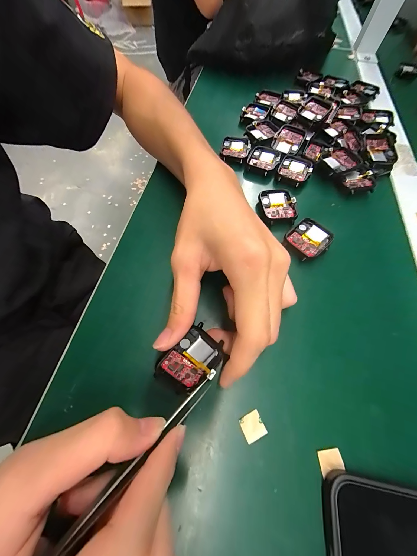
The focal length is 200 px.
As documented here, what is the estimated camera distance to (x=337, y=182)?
23.3 cm

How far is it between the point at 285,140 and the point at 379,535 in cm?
35.7

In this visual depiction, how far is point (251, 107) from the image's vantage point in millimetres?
295

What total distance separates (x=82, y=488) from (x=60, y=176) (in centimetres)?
166.1

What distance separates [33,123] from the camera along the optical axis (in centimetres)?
21.4

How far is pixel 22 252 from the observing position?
0.877 ft

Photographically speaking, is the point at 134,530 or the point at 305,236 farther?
the point at 305,236

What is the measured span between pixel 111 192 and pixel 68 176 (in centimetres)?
33.6

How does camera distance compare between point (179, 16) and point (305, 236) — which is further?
point (179, 16)

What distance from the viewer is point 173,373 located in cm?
14.5

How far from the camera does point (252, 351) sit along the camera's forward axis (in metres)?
0.120

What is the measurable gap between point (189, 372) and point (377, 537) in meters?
0.135

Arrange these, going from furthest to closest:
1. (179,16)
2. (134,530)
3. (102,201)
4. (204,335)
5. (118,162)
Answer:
(118,162)
(102,201)
(179,16)
(204,335)
(134,530)

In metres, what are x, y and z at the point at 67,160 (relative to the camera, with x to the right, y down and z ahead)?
(-0.964, -0.800, 1.307)

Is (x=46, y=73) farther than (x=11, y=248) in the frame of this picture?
No

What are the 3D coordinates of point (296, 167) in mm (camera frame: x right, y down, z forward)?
(110, -139, 246)

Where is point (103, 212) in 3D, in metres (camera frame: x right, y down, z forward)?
(-0.631, -0.396, 1.163)

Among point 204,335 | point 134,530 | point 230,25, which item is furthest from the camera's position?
point 230,25

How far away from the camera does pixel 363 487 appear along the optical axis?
0.126 metres

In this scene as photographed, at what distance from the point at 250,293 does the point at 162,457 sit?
0.096 meters

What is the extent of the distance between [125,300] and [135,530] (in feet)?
0.440

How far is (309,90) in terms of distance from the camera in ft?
1.050

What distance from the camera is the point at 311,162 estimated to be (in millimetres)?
242
